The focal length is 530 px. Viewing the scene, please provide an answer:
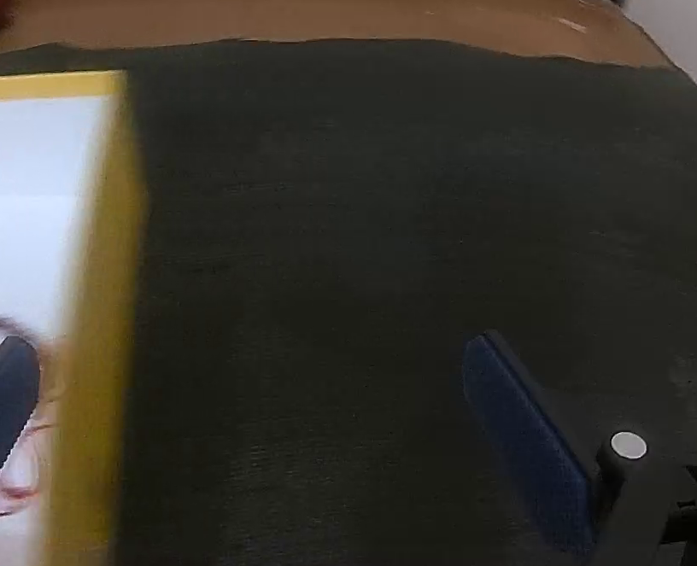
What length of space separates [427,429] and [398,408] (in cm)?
2.1

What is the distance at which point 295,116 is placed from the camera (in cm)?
39.4

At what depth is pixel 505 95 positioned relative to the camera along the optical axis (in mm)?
456

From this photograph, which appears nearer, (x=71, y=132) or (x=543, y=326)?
(x=71, y=132)

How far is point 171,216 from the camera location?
32.7cm

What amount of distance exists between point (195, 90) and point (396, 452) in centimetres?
31.7

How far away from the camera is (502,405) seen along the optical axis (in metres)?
0.104

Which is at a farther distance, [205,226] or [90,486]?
[205,226]

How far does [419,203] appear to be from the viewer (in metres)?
0.367

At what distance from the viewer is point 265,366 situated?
28.7 centimetres

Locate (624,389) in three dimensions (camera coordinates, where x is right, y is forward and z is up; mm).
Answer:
(189, 316, -78)

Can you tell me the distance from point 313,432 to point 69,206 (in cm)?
21.5

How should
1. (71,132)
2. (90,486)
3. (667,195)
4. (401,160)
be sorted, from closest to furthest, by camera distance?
(90,486) < (71,132) < (401,160) < (667,195)

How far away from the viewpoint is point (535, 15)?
1.468 m

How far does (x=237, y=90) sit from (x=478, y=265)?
23.8cm

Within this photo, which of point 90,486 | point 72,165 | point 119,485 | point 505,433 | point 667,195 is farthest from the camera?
point 667,195

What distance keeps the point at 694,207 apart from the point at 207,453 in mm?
468

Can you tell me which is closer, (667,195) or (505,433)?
(505,433)

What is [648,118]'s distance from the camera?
0.488 metres

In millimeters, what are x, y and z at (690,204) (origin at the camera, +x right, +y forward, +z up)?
(337, 427, 56)

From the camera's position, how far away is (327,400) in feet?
0.932

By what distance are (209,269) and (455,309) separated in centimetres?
15.5

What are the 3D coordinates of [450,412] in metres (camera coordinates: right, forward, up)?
(0.060, 0.290, -0.075)
